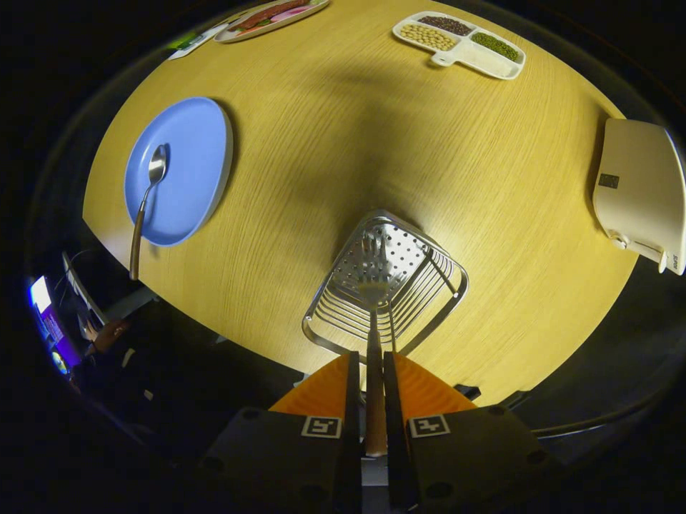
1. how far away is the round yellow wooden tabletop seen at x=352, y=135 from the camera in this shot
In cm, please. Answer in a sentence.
The round yellow wooden tabletop seen at x=352, y=135 has a depth from the camera of 19.1 centimeters.
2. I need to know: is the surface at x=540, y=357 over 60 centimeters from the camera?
No
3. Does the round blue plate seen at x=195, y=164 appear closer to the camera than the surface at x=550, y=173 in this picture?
No
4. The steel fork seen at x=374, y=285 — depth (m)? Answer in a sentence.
The steel fork seen at x=374, y=285 sits 0.225 meters from the camera.
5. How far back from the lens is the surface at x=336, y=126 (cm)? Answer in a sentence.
Looking through the camera, the surface at x=336, y=126 is about 19.0 centimeters away.
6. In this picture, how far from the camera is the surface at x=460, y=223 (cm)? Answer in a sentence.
From the viewpoint of this photo, the surface at x=460, y=223 is 19.8 centimeters away.
